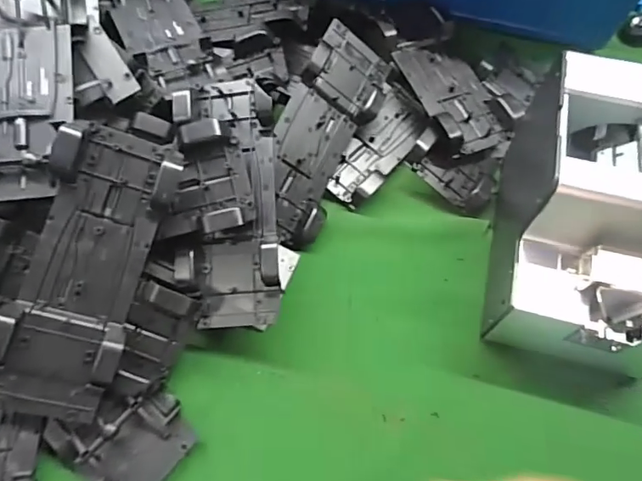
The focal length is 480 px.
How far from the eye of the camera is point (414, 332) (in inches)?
15.53

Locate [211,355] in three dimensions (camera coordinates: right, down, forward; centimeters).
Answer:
(-8.4, 8.9, 38.6)

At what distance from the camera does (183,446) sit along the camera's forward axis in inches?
13.60

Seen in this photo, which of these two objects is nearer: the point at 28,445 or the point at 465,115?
the point at 28,445

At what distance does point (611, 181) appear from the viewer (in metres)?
0.33

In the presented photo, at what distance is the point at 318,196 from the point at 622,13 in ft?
1.15

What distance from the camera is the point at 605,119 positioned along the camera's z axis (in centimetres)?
35.3

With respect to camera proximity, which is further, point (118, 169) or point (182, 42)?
point (182, 42)

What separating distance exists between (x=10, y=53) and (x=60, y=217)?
129 millimetres

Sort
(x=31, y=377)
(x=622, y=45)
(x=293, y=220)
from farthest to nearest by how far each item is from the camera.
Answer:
(x=622, y=45), (x=293, y=220), (x=31, y=377)

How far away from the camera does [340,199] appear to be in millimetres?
440

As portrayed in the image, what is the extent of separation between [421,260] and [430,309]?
4.2 cm

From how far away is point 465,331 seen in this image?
38.9cm

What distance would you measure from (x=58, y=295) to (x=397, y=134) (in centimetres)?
31.9

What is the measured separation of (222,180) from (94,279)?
4.42 inches

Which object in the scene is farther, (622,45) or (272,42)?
(622,45)

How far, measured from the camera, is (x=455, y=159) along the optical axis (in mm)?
427

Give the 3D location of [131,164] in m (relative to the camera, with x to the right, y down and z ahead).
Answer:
(-0.133, -0.055, 0.344)

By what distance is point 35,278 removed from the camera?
33.3 centimetres

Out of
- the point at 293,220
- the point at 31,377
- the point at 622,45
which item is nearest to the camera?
the point at 31,377

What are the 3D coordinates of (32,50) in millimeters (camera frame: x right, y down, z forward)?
(-209, -139, 355)

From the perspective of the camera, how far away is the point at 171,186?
1.091 feet

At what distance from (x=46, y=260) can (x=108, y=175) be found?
0.07 metres
